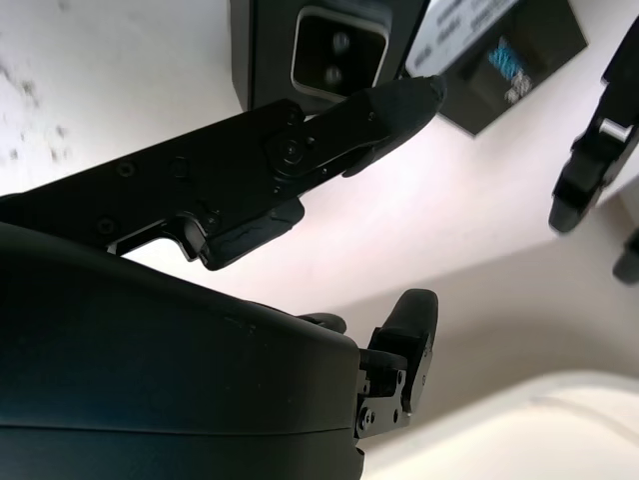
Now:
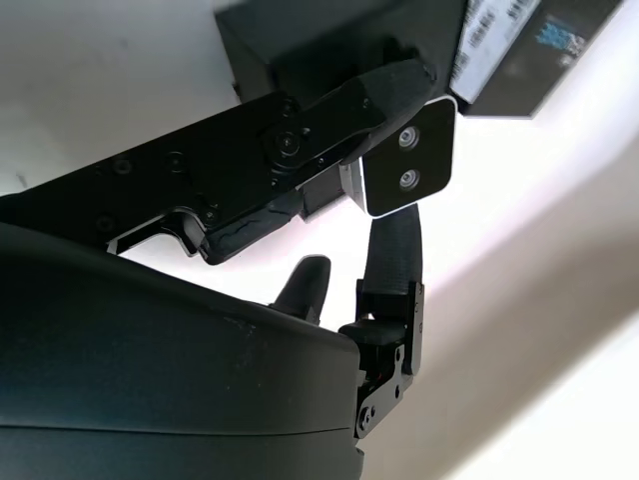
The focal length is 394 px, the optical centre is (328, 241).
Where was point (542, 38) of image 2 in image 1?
[493, 59]
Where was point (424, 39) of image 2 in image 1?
[391, 0]
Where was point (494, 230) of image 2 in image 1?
[429, 260]
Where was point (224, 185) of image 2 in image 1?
on the gripper
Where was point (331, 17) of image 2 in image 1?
out of view
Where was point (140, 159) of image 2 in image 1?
on the gripper
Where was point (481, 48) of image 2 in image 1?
[443, 46]
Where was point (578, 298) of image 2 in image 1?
[483, 353]
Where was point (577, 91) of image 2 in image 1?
[529, 151]
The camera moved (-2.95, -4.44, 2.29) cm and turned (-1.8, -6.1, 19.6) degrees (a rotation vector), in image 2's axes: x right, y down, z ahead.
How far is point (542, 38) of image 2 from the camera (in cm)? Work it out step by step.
Same point in image 1: (493, 59)
Lens distortion: small
Corrected for the turn = (493, 59) rotated by (1.8, 6.1, -19.6) degrees = (468, -20)
Disparity in x = 468 − 542 = -74 px
Pixels from centre = 468 − 328 = 140 px
Depth = (focal length × move right − pixels from centre × move ahead) ÷ disparity = (394 × (-2.95) − 140 × 2.29) ÷ (-74) = (-1162.3 − 320.6) ÷ (-74) = -1482.9 ÷ (-74) = 20.0 cm
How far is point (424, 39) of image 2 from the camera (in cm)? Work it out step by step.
Same point in image 1: (391, 0)
Lens distortion: small
Corrected for the turn = (391, 0) rotated by (1.8, 6.1, -19.6) degrees = (345, -35)
Disparity in x = 345 − 424 = -79 px
Pixels from centre = 345 − 328 = 17 px
Depth = (focal length × move right − pixels from centre × move ahead) ÷ disparity = (394 × (-2.95) − 17 × 2.29) ÷ (-79) = (-1162.3 − 38.93) ÷ (-79) = -1201.23 ÷ (-79) = 15.2 cm
